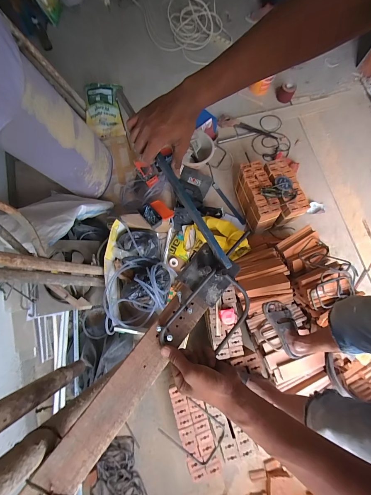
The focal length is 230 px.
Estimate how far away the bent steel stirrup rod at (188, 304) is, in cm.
39.6
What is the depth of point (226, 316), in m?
1.06
